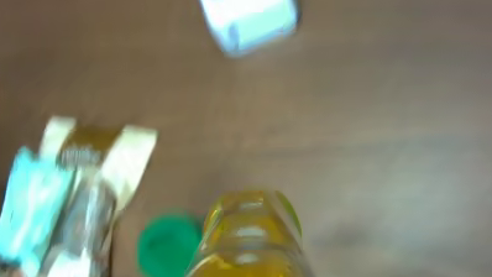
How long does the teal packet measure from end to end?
About 5.0 inches
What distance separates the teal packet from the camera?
About 18.0 inches
